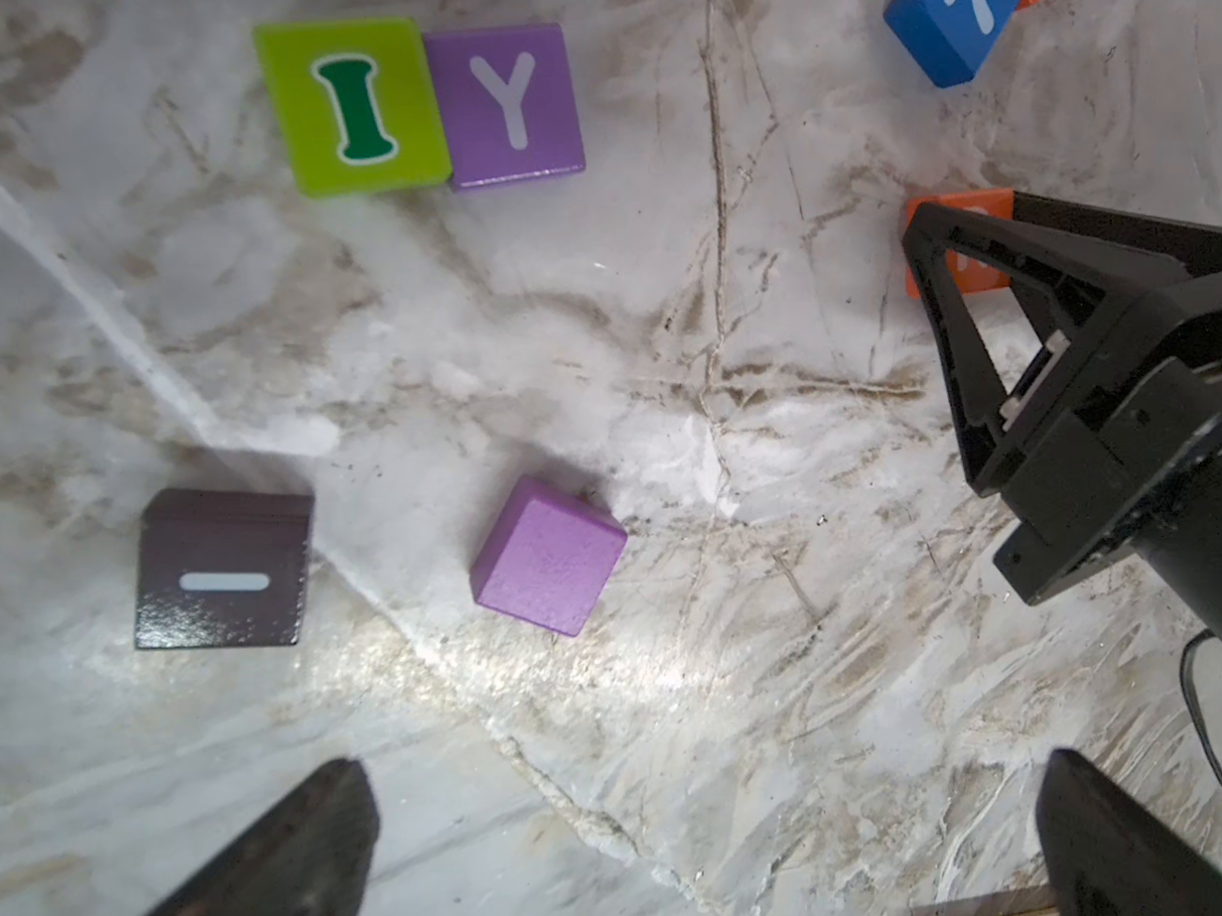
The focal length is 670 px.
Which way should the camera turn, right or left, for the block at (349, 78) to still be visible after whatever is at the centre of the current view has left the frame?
Left
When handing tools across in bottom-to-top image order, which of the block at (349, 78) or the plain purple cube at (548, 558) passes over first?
The plain purple cube
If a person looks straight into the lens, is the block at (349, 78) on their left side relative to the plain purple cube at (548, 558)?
No
